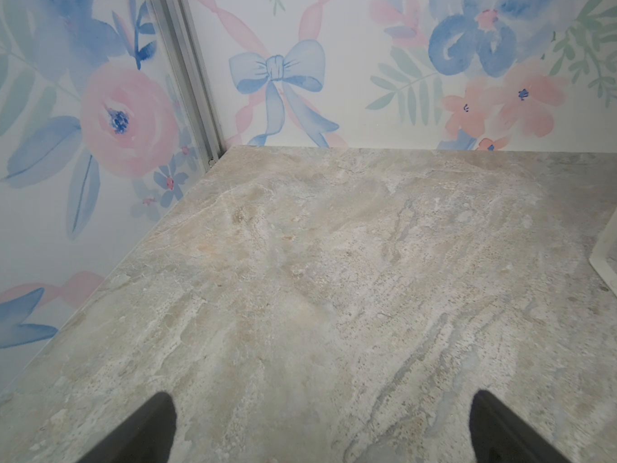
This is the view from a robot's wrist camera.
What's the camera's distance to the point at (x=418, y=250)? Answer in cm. 27.6 centimeters
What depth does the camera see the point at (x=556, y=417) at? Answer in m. 0.165 meters
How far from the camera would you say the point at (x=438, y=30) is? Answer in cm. 36.6 centimeters
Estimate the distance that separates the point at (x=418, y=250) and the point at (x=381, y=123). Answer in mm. 235 millimeters
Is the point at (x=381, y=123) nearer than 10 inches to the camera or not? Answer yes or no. No
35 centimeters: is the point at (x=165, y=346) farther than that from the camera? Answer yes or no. No
